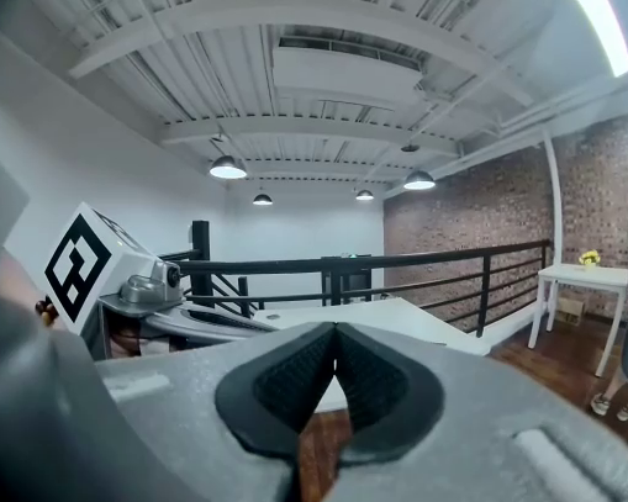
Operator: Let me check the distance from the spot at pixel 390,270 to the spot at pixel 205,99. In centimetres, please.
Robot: 678.2 centimetres
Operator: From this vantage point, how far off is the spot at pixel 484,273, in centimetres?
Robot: 127.5 centimetres
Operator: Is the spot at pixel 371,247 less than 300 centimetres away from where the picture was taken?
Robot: no
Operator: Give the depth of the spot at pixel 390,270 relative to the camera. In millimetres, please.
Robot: 6419 millimetres
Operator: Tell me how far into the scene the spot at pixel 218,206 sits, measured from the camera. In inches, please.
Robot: 210.3 inches
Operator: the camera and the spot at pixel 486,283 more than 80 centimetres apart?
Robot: yes
